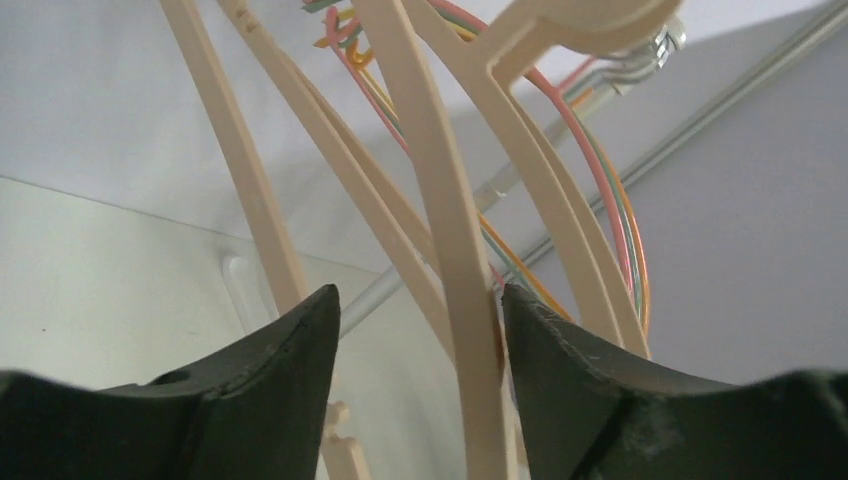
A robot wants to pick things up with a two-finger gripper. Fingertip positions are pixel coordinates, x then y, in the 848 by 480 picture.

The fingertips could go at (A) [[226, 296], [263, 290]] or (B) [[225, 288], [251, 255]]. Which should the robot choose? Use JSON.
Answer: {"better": "A", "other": "slips"}

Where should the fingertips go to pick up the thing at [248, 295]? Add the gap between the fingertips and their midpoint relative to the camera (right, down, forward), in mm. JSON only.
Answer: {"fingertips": [[221, 290], [264, 290]], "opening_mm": 66, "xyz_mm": [-256, 69, 602]}

